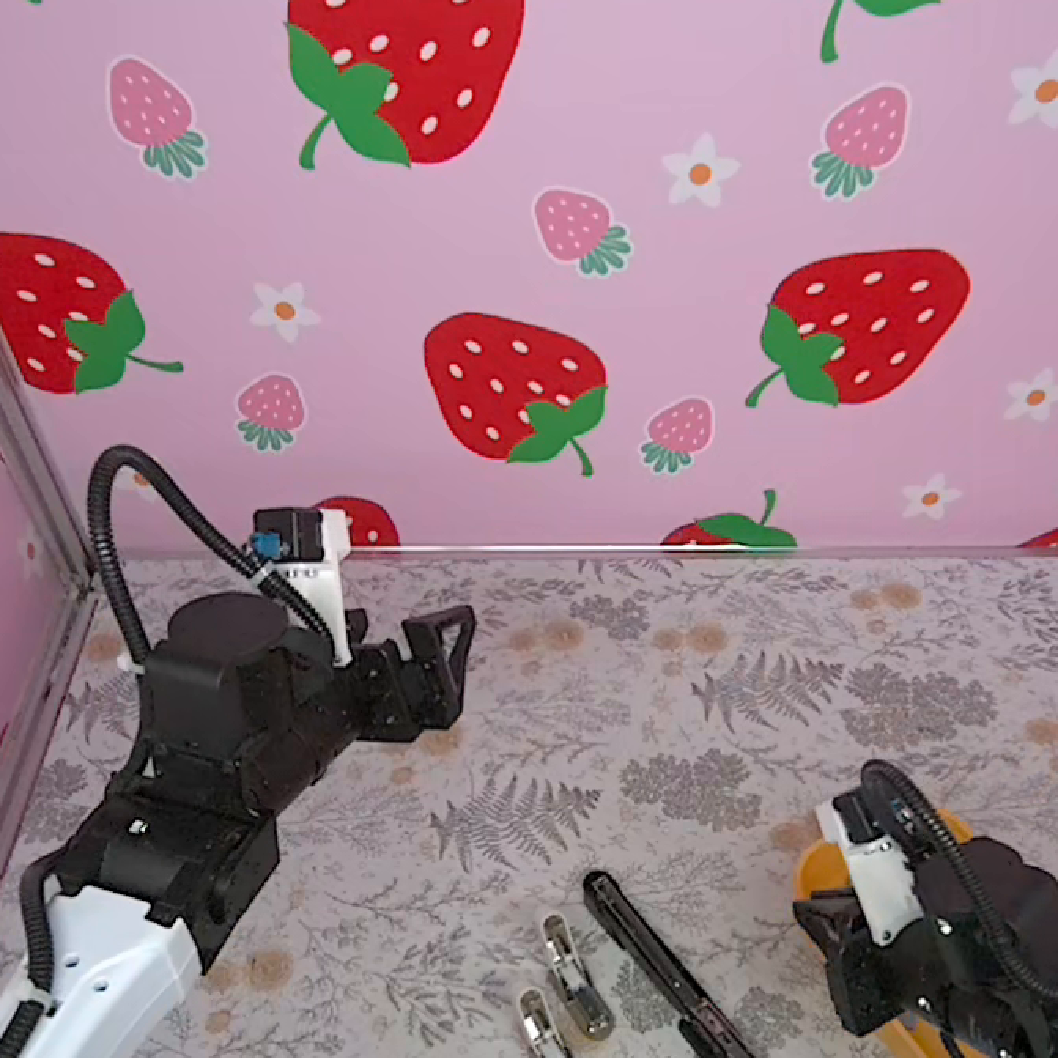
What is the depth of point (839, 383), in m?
1.12
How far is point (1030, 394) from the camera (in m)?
1.13
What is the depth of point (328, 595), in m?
0.66
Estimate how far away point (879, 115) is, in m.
0.92
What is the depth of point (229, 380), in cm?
110.9
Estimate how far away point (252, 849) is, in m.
0.56
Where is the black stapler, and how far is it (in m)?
(720, 1054), 0.873 m
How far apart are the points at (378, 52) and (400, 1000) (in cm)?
74.4
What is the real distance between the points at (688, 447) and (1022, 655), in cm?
39.7
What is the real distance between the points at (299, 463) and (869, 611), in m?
0.61
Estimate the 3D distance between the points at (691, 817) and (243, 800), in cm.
54.4
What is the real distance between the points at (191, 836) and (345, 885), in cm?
46.3
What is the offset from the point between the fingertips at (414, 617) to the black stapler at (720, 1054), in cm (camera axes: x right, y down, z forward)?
21.7, 32.6, 11.6
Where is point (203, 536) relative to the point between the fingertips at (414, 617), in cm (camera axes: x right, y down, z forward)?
-9.3, -3.7, -14.5
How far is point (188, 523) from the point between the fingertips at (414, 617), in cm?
18.7
